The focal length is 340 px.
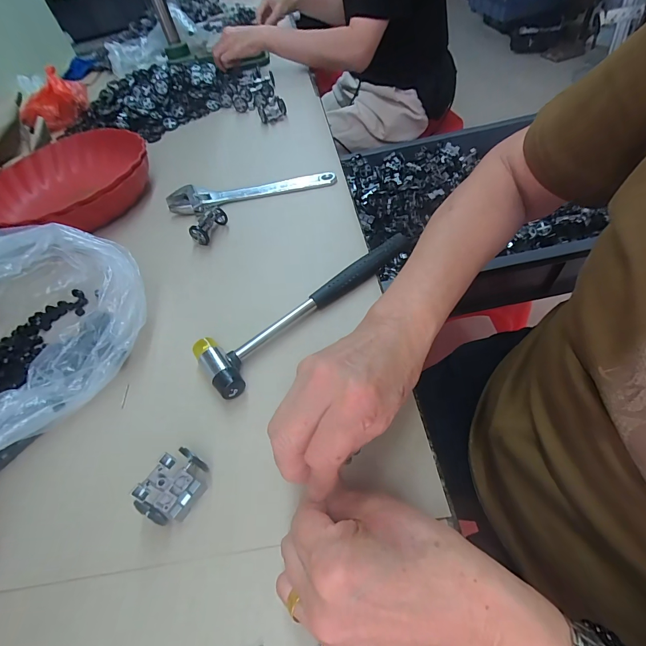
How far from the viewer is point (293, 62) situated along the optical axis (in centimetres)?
75.7

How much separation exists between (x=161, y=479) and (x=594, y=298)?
31.0 centimetres

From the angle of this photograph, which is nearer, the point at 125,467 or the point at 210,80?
the point at 125,467

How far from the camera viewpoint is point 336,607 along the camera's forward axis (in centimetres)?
16.0

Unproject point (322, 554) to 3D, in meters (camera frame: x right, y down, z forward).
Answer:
(0.000, 0.115, 0.170)

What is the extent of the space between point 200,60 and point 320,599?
1017 mm

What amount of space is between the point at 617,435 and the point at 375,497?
0.460 ft

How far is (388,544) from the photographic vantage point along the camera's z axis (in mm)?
173

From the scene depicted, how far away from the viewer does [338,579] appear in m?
0.161

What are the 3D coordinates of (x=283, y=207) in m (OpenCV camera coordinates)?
(-0.056, -0.162, 0.481)

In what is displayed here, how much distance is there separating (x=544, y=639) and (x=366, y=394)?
0.131 metres

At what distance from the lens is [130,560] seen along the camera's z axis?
0.786 ft

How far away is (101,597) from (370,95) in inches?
41.17

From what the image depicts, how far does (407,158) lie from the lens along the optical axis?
713 mm

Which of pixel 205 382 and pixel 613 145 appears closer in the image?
pixel 613 145

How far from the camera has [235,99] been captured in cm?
69.0

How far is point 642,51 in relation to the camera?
0.207 meters

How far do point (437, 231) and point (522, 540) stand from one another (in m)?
0.260

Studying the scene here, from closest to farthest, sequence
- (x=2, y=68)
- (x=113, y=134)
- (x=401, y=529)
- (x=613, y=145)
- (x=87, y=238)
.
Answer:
(x=401, y=529), (x=613, y=145), (x=87, y=238), (x=113, y=134), (x=2, y=68)

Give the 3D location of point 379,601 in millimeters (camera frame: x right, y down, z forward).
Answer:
(27, 132, 162)

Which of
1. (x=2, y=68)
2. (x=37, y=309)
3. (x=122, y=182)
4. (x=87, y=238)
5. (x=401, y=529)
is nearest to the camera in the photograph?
(x=401, y=529)

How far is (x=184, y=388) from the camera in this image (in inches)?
12.81

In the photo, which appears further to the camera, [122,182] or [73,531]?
[122,182]
